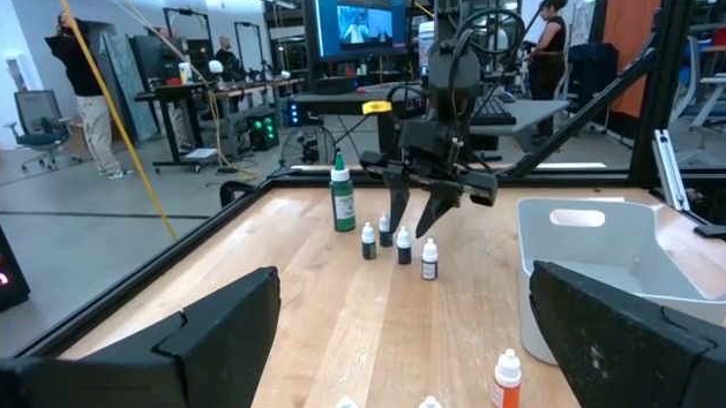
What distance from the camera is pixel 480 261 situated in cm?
47.3

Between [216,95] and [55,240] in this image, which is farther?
[216,95]

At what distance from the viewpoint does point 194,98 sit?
12.565ft

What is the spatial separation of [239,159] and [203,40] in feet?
4.55

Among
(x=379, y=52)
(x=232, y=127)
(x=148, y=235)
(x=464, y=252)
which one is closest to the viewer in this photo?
(x=464, y=252)

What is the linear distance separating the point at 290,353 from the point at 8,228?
3921mm

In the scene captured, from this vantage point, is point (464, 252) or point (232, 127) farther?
point (232, 127)

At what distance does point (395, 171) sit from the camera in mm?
480

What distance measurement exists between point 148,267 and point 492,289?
0.43m

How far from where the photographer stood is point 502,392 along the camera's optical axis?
261 mm

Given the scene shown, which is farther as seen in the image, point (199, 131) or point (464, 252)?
point (199, 131)

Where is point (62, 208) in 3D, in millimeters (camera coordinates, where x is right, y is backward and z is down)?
(-2723, -3386, 37)

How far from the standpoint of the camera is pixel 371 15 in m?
1.41

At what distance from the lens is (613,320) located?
7.3 cm

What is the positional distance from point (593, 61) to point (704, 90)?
3.491 feet

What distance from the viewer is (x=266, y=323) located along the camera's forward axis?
0.09 m

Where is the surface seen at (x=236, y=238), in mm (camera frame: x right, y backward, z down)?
(-200, -591, 54)

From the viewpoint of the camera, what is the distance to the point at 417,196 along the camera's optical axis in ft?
2.33

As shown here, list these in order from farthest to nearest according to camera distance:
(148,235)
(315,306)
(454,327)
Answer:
(148,235) > (315,306) > (454,327)

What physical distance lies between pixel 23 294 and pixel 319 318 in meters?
2.49

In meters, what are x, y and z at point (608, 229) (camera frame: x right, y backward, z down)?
(0.265, -0.395, 0.028)

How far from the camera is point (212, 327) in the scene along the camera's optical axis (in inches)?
2.72

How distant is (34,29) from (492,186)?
619.9cm
